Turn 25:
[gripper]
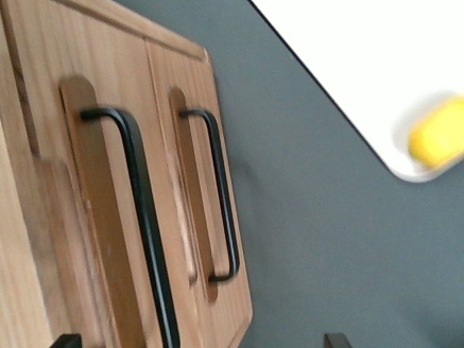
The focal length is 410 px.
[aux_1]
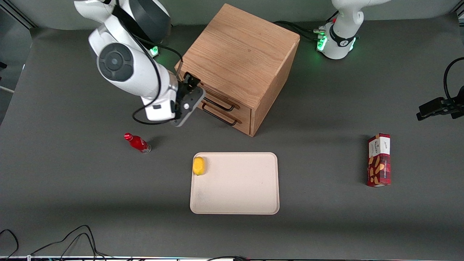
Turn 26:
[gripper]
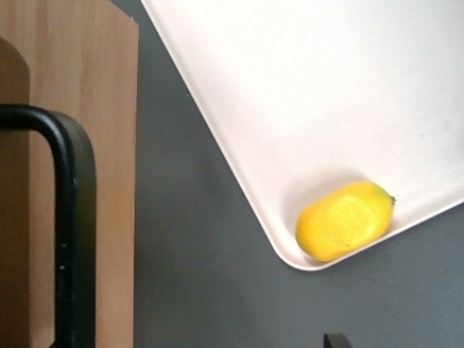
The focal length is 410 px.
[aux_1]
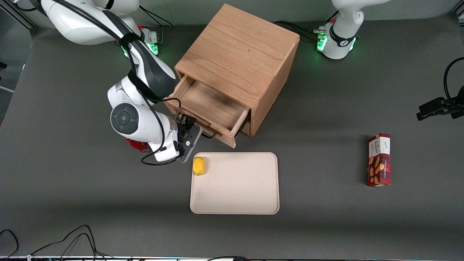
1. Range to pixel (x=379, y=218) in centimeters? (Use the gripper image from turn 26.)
31.5 cm
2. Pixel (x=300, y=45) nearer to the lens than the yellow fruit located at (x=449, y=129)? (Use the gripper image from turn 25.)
no
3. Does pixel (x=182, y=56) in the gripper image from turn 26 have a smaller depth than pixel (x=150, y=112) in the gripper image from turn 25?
no
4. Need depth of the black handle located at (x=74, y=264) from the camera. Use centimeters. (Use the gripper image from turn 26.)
11.5 cm
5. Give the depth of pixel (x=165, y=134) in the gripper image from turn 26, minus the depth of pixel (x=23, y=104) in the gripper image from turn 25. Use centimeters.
19.9 cm
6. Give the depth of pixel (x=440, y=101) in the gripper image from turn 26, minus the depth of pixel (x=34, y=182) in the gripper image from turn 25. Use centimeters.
14.1 cm
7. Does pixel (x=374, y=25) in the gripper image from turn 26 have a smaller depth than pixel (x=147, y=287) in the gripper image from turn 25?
no
